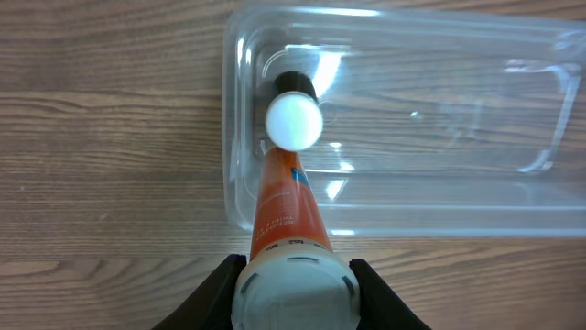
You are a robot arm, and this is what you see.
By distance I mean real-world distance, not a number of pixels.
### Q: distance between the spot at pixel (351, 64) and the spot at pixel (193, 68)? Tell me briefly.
Roughly 13.4 centimetres in a straight line.

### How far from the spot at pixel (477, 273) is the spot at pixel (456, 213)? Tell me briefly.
Just about 8.7 centimetres.

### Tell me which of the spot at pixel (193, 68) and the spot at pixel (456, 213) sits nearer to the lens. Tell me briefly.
That would be the spot at pixel (193, 68).

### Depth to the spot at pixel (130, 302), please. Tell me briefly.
Maybe 30.8 centimetres.

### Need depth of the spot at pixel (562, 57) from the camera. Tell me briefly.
It's roughly 27.2 centimetres from the lens.

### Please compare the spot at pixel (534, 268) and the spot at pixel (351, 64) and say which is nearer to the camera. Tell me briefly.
The spot at pixel (351, 64) sits closer.

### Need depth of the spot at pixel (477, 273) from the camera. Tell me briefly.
The camera is 33.6 centimetres from the spot at pixel (477, 273).

